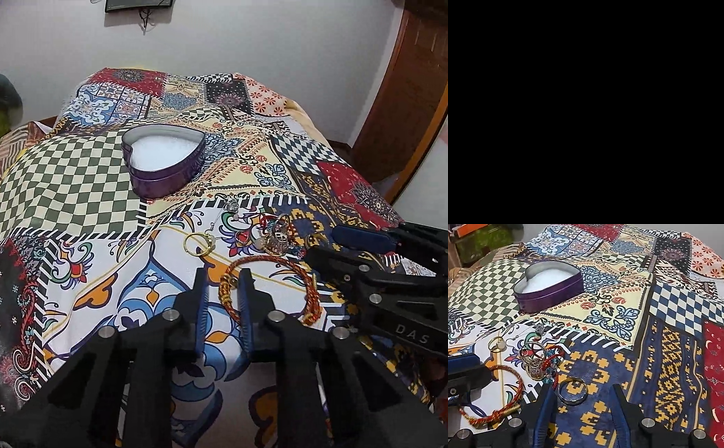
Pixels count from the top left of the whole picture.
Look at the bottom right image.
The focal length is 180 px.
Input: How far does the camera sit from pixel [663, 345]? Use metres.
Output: 0.178 metres
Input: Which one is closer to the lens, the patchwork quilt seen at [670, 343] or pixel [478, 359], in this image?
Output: pixel [478, 359]
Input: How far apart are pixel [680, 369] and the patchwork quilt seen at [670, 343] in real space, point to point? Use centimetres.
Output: 3.6 centimetres
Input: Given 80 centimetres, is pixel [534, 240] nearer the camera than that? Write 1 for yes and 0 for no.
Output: 1
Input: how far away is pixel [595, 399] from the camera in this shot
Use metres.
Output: 0.120 metres
